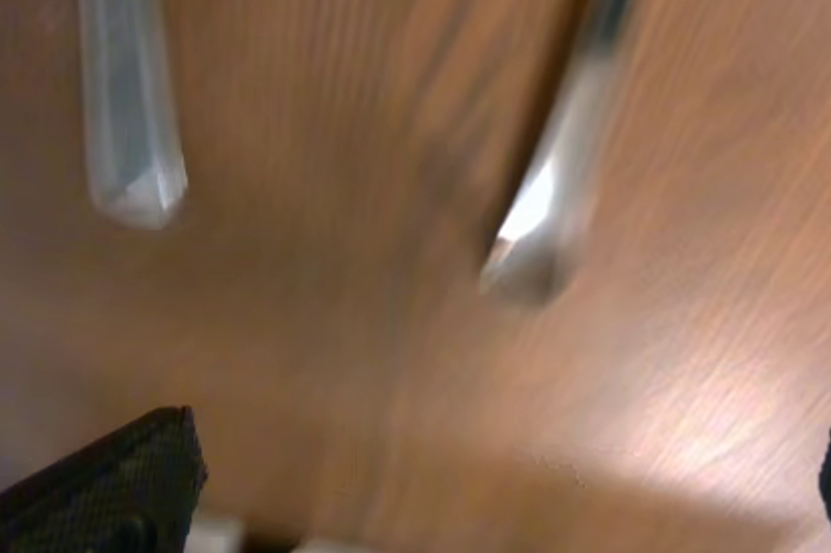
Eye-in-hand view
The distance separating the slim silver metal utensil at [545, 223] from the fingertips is 69mm.
